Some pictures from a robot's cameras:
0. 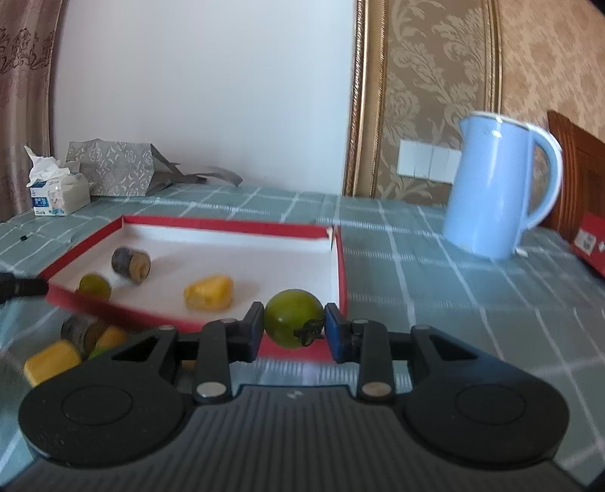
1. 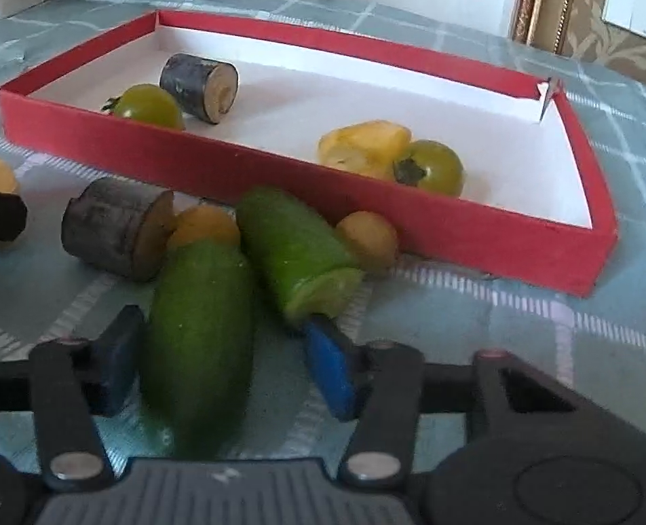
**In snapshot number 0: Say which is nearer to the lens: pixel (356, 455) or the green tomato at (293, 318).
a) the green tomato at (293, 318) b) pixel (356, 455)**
b)

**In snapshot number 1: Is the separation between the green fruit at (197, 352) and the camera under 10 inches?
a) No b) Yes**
b)

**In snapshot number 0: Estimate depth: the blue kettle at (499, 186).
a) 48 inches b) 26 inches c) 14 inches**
c)

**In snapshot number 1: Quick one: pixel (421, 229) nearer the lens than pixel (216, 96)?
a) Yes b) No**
a)

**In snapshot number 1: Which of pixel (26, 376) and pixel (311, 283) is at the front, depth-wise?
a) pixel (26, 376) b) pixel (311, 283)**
a)

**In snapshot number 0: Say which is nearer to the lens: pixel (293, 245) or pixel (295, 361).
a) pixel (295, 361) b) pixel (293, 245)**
a)

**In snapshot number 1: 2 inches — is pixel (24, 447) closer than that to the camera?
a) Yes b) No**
b)

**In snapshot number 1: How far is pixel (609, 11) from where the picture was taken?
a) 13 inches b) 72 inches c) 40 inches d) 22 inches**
d)

